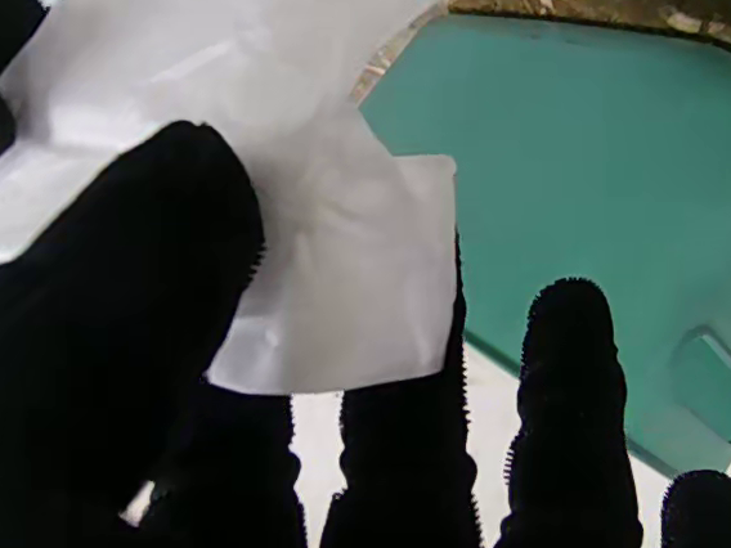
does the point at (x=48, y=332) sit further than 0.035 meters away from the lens yes
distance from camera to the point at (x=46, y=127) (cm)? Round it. It's roughly 17 centimeters from the lens.
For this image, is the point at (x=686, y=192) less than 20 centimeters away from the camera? no
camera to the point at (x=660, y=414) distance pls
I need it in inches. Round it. Close to 10 inches.
